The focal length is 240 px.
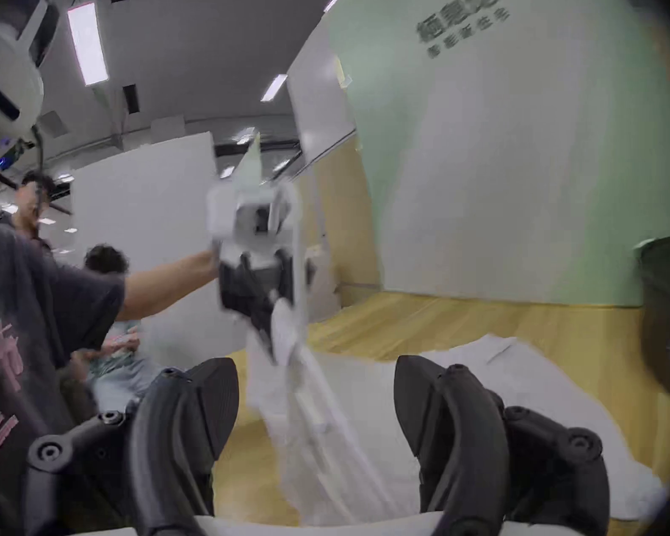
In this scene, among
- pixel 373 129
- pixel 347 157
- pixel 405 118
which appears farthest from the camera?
pixel 347 157

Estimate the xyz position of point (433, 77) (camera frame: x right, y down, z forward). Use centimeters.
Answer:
(31.7, -56.8, 54.4)

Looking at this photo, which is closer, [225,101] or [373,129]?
[373,129]

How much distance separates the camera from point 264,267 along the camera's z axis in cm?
21.3

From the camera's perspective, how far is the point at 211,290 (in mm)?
1504

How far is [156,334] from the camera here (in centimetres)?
127.9

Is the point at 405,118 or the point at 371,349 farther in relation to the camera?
the point at 405,118

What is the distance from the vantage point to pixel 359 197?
0.985 metres

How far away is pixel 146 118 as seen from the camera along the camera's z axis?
394.4 centimetres

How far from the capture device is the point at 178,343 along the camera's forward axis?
1364 millimetres

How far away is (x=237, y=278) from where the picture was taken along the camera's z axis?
19.9 centimetres

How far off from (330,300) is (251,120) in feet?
21.635

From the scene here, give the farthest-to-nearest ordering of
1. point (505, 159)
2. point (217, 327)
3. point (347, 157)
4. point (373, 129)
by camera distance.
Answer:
point (217, 327) > point (347, 157) > point (373, 129) > point (505, 159)

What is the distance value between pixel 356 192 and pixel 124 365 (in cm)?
138.4

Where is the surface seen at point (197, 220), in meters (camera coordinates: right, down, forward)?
(-0.963, -0.333, 1.488)

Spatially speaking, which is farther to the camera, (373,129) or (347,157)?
(347,157)

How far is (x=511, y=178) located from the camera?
0.480 metres

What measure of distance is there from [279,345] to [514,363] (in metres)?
0.399

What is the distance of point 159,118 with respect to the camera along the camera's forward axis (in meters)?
4.202

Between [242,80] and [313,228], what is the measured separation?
220.48 inches

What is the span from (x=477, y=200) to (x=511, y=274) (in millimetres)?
219

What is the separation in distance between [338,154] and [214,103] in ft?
20.030

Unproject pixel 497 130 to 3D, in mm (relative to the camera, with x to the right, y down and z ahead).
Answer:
(428, -344, 465)
